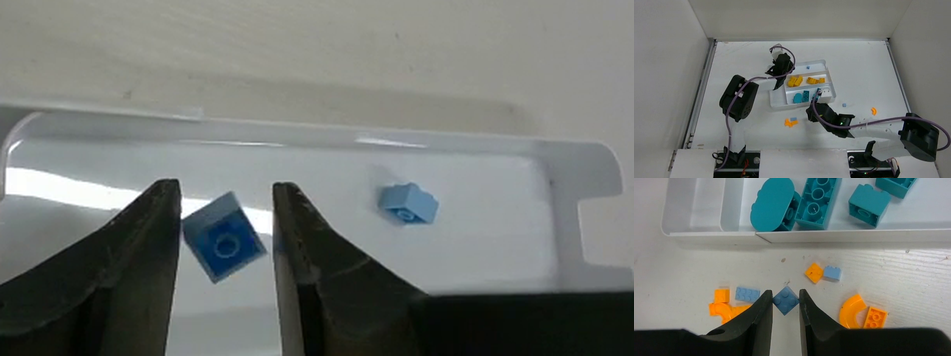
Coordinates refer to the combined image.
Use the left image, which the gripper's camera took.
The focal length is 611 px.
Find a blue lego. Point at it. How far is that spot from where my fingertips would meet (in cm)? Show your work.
Where the fingertips would meet: at (233, 195), depth ≈ 14.9 cm
Blue lego: at (224, 237), depth ≈ 15.1 cm
Ahead = object depth - fingertip depth = 15.1 - 14.9 = 0.2 cm
Right of the fingertips ≈ -0.2 cm
Down from the fingertips ≈ 1.1 cm
Distance = √(ahead² + right² + down²) = √(0.2² + (-0.2)² + 1.1²) = 1.1 cm
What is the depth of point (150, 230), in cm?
10.9
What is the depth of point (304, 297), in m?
0.08
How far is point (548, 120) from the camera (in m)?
0.31
